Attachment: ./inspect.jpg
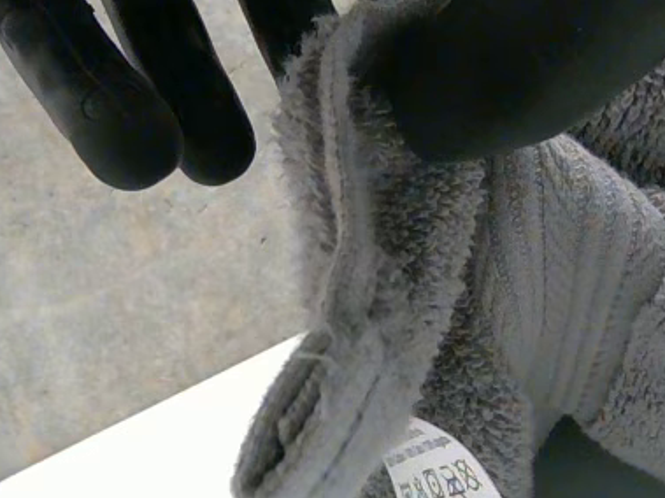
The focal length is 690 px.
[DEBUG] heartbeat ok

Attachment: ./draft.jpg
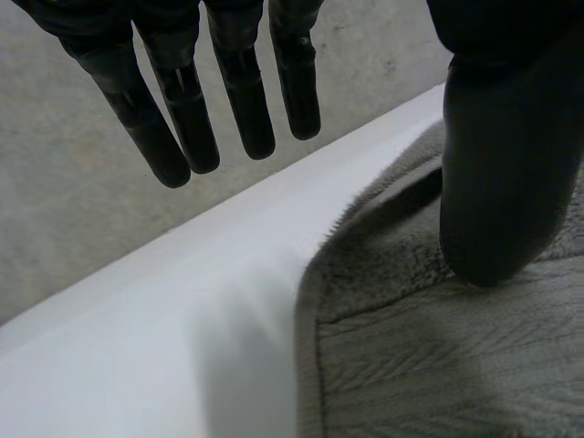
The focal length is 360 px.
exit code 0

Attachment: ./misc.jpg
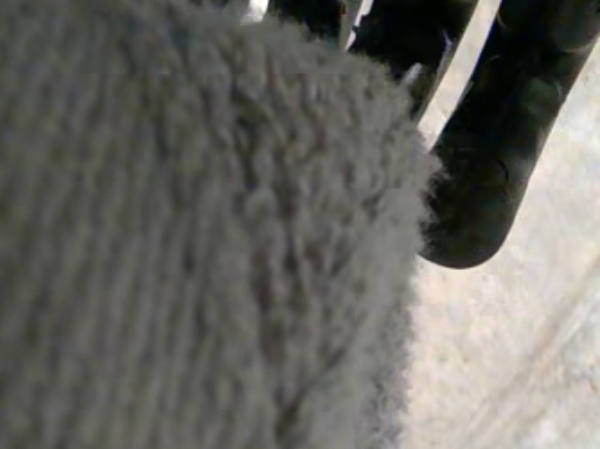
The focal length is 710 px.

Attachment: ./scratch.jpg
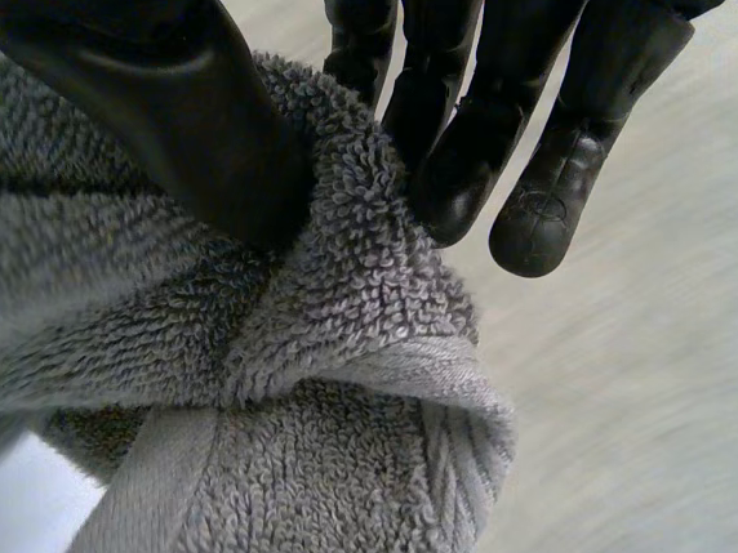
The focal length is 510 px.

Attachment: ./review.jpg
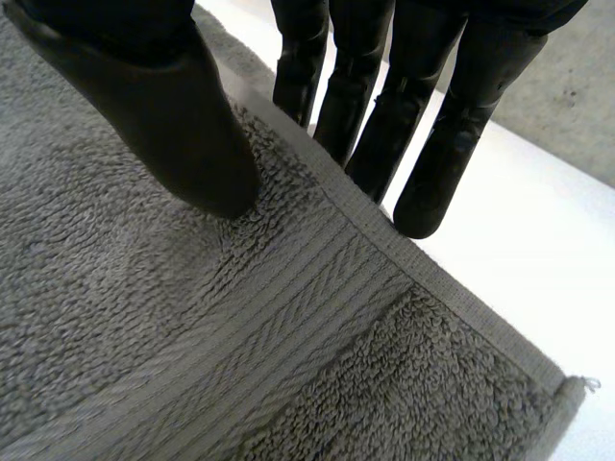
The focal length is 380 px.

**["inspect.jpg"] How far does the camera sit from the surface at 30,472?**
The depth is 62.2 centimetres.

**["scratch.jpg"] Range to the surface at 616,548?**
51.5 centimetres or so.

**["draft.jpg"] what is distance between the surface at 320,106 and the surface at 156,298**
Just about 42.5 centimetres.

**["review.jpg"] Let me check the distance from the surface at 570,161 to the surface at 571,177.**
Roughly 4.9 centimetres.

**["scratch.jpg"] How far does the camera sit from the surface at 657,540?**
Close to 50.8 centimetres.

